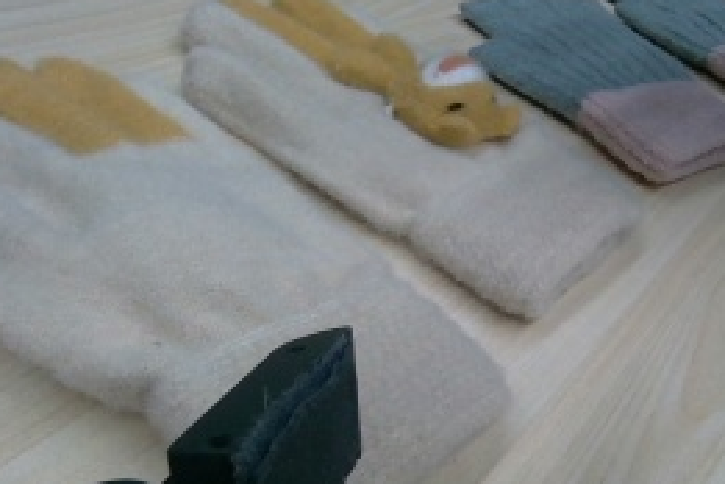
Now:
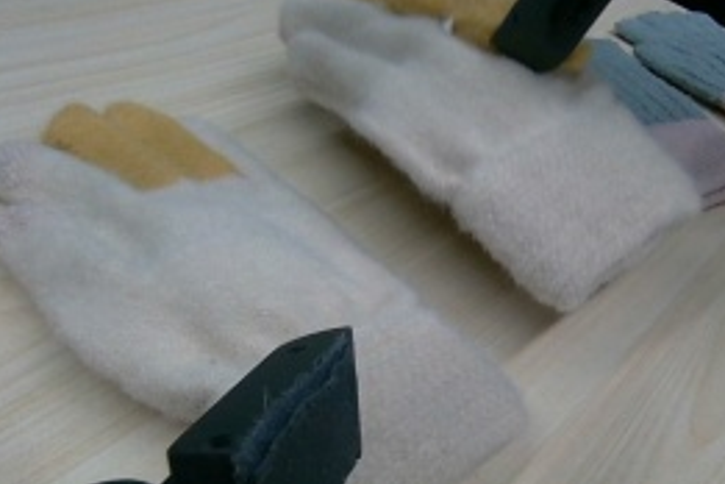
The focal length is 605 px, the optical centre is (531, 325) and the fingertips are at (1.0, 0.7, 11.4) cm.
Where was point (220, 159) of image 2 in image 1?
[168, 122]
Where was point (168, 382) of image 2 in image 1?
[105, 368]
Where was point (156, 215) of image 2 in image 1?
[93, 182]
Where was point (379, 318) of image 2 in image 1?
[346, 292]
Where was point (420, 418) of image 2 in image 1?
[392, 401]
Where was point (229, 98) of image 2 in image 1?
[176, 55]
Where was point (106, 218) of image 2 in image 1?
[35, 185]
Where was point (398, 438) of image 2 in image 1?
[369, 424]
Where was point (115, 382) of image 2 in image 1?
[45, 369]
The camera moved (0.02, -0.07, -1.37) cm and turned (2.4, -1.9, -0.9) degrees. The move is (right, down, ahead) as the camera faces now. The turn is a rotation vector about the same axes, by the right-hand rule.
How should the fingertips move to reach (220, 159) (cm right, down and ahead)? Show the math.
Match in image 1: (168, 122)
Lens distortion: small, but the shift is too small to rely on once the turn is undone
Depth by eye ≈ 21.9 cm
Right of the camera = (x - centre x) * depth / focal length = (220 - 531) * 21.9 / 605 = -11.3 cm
Down from the camera = (y - centre y) * depth / focal length = (159 - 325) * 21.9 / 605 = -6.0 cm
From the fingertips = (right, down, depth) - fingertips = (-11.3, -6.0, 21.9) - (1.0, 0.7, 11.4) = (-12.3, -6.7, 10.5) cm
Is that point where the fingertips would close? no
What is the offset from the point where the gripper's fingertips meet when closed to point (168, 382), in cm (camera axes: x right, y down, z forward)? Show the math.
Match in image 1: (105, 368)
Lens distortion: small
With the camera's turn undone = (105, 368) rotated by (-2.4, 1.9, 0.9) degrees = (132, 386)
Parallax in x = 132 - 168 = -36 px
Pixels from centre = 132 - 531 = -399 px
Depth = (focal length * move right - pixels from centre * move ahead) / parallax = (605 * 0.02 - (-399) * (-1.37)) / (-36) = (12.1 - 546.63) / (-36) = -534.53 / (-36) = 14.8 cm
Right of the camera = (x - centre x) * depth / focal length = (168 - 531) * 14.8 / 605 = -8.9 cm
Down from the camera = (y - centre y) * depth / focal length = (382 - 325) * 14.8 / 605 = 1.4 cm
From the fingertips = (right, down, depth) - fingertips = (-8.9, 1.4, 14.8) - (1.0, 0.7, 11.4) = (-9.9, 0.7, 3.4) cm
Is that point where the fingertips would close? no
